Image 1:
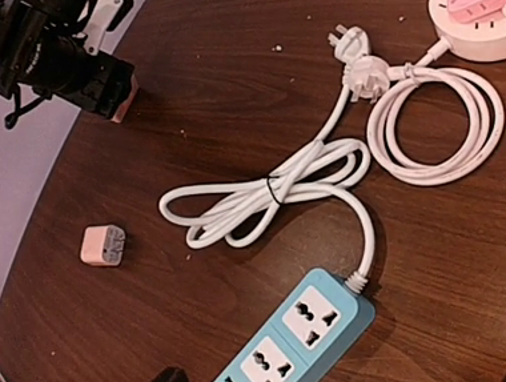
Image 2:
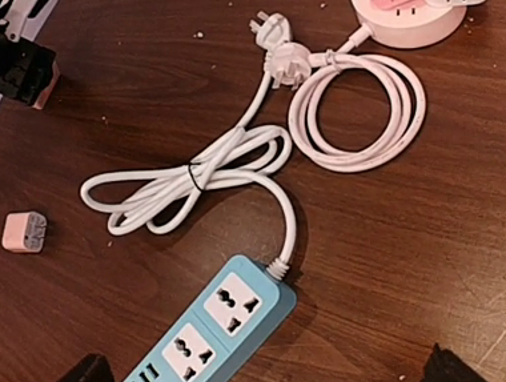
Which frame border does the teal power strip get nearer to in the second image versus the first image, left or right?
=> left
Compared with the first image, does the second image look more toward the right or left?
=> right
